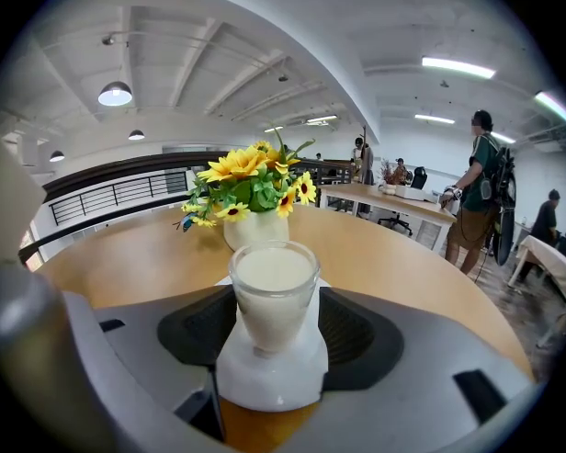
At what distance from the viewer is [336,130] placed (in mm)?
4961

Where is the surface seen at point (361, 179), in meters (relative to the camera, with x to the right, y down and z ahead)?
(1.329, -0.781, 2.106)

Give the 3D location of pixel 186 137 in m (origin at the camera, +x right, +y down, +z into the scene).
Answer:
(-3.956, -3.652, 4.348)

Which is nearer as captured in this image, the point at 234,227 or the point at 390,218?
the point at 234,227

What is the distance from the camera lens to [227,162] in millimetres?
179

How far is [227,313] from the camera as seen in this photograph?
7.5cm

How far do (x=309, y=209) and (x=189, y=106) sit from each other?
6.765 metres

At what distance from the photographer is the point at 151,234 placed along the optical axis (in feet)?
0.858

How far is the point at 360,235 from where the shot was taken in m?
0.305

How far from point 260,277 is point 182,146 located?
22.398ft

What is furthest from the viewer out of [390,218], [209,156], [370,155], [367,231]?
[390,218]

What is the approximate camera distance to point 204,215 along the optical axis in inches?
7.04

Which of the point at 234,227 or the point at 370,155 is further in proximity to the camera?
the point at 370,155

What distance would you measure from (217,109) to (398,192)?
6.630 m

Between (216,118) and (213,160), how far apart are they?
657.5 centimetres

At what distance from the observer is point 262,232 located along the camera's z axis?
19.1 centimetres

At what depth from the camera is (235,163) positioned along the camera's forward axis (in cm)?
18.5

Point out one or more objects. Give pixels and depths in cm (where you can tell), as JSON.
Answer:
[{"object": "cup", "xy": [272, 294], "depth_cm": 6.1}, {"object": "dish", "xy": [270, 376]}]
